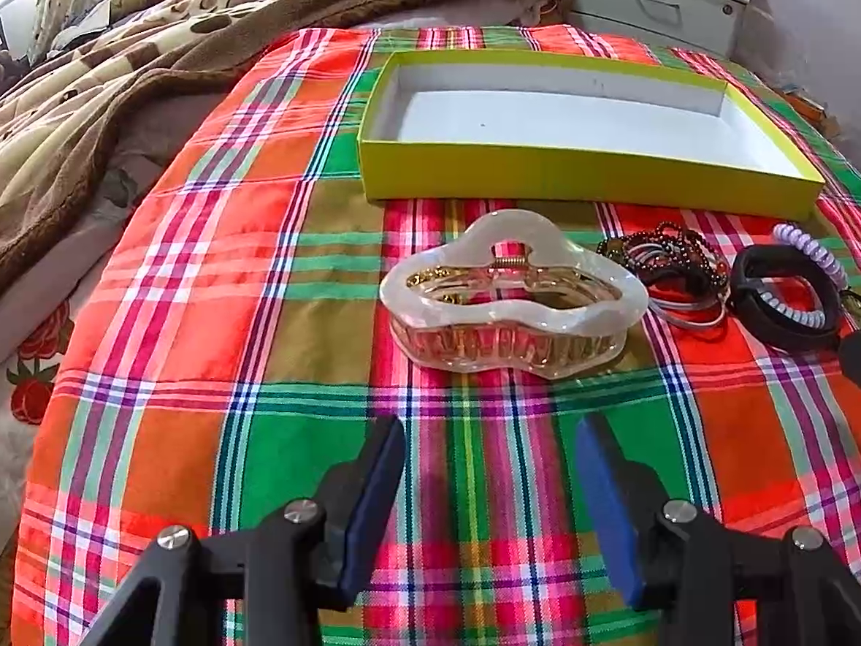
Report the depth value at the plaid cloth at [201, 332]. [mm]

I'd say 164 millimetres.

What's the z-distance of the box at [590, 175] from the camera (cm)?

The depth is 21.9 centimetres.

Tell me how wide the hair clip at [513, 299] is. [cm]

Somewhere near 5.7 centimetres.

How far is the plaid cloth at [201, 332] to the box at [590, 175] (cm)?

It's about 19.9 centimetres.

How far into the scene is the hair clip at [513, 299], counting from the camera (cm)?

The camera is 15.9 centimetres from the hair clip at [513, 299].

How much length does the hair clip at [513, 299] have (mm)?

Probably 92 millimetres.

